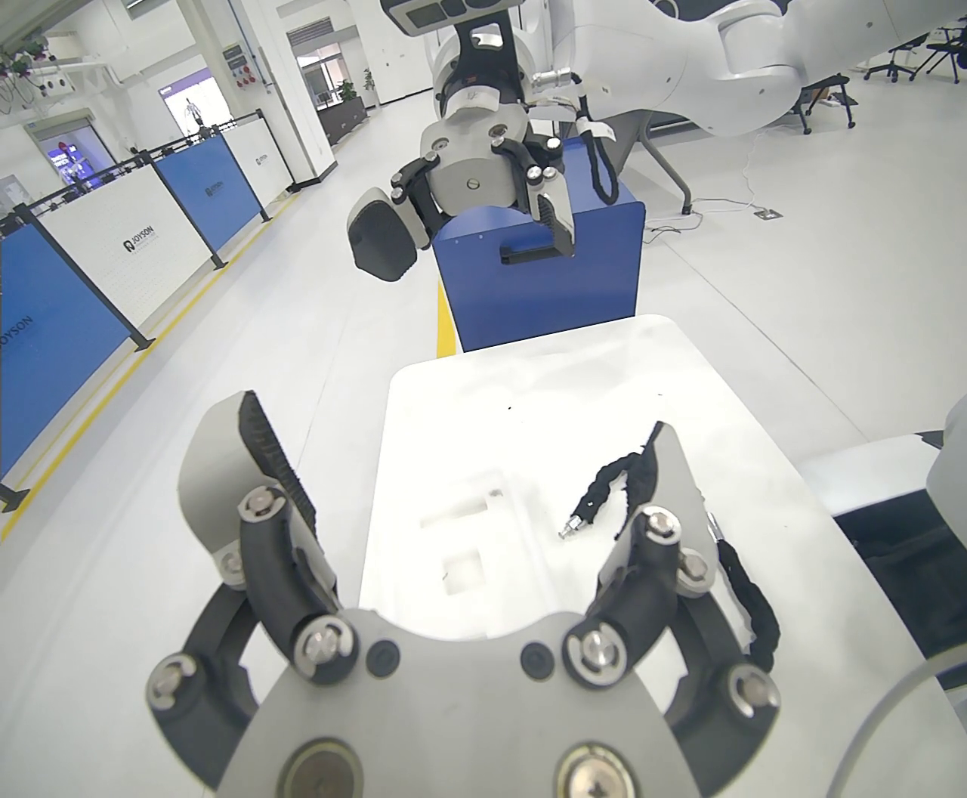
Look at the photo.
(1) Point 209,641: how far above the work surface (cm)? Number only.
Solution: 40.1
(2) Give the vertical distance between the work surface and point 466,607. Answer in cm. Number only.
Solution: 2.7
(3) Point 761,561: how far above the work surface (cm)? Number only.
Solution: 0.0
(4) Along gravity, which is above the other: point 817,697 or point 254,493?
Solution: point 254,493
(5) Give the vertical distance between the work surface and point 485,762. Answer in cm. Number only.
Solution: 40.4
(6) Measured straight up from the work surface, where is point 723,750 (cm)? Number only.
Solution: 38.3
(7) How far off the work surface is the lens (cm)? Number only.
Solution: 46.9
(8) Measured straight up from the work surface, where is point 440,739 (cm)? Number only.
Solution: 40.5
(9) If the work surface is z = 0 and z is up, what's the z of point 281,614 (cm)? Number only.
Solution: 40.6
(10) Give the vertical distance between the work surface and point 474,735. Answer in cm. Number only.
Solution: 40.4
